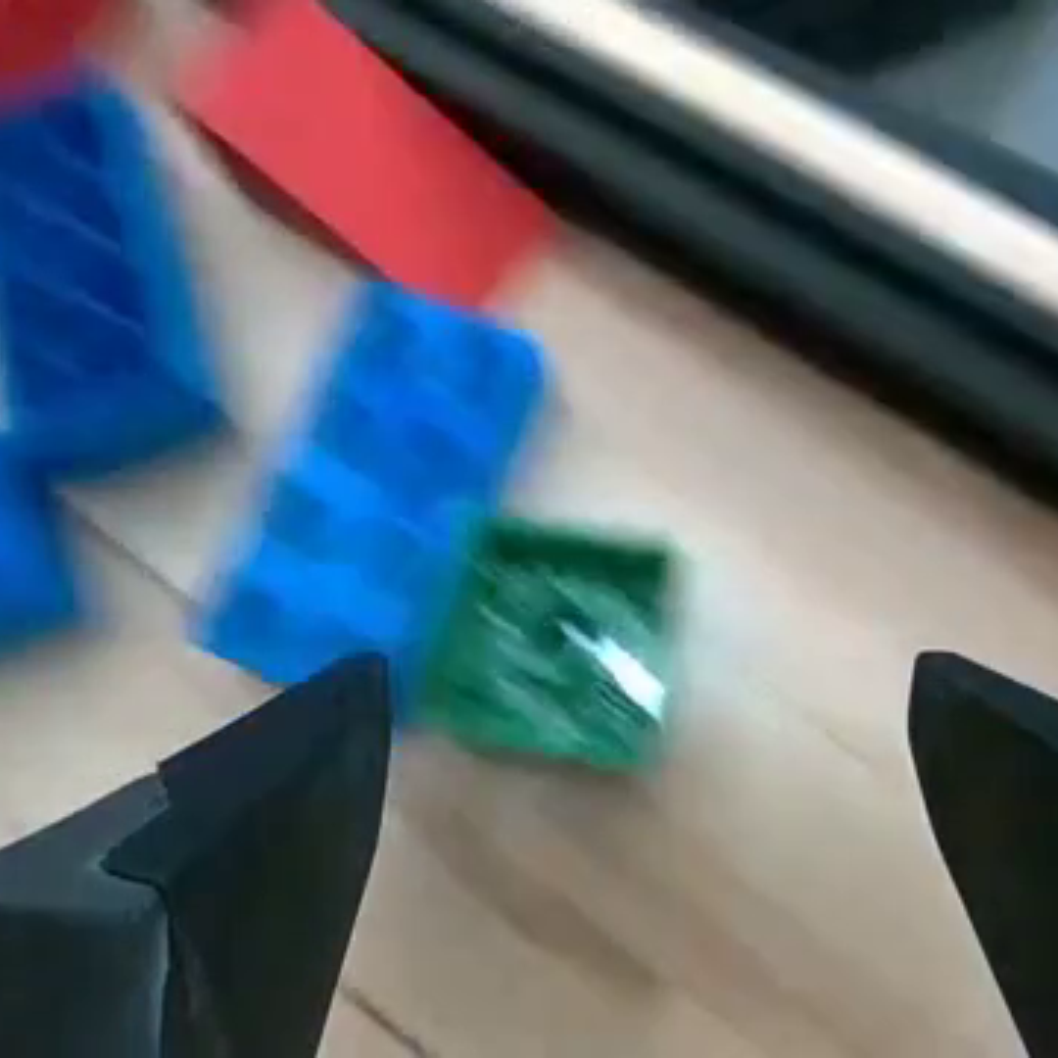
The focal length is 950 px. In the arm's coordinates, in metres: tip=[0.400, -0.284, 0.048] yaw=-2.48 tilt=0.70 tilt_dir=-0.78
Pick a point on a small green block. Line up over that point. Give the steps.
Small green block: pixel (551, 639)
Where the gripper would land: (653, 722)
Offset right in the picture ~ -0.014 m
Offset up in the picture ~ 0.011 m
Picture right, in the arm's axes = (cos(yaw), sin(yaw)) = (cos(-2.48), sin(-2.48)) = (-0.789, -0.614)
Picture up, in the arm's axes = (-sin(yaw), cos(yaw)) = (0.614, -0.789)
Move = offset right * picture right + offset up * picture up = -0.014 * (-0.789, -0.614) + 0.011 * (0.614, -0.789) = (0.018, 0.000) m
New position = tip + move = (0.400, -0.284) + (0.018, 0.000) = (0.418, -0.284) m
Length of the move = sqrt(0.018**2 + 0.000**2) = 0.018 m
Lined up before the move (within 0.02 m)? 0.018 < 0.02, so yes
